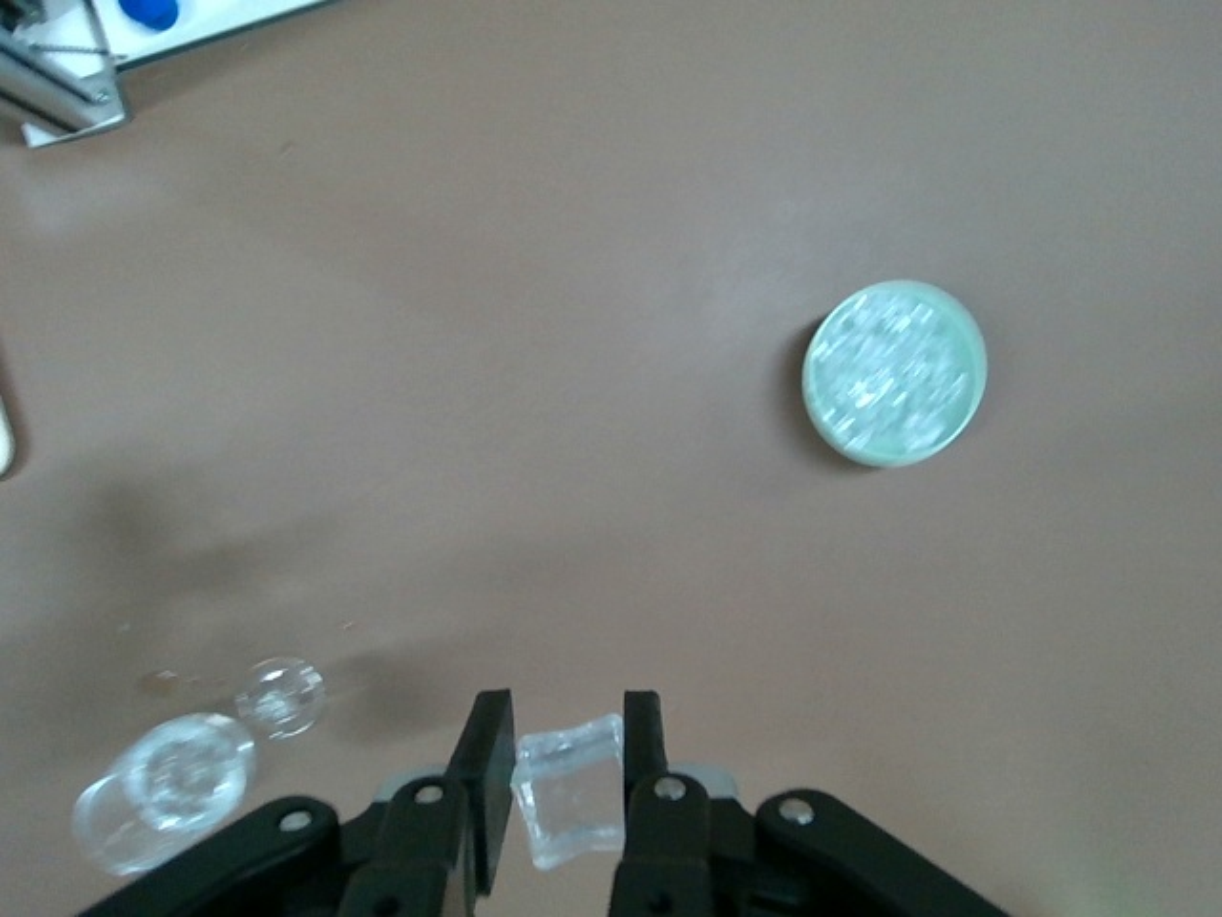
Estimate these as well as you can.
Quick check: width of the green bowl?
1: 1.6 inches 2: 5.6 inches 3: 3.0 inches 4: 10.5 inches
2

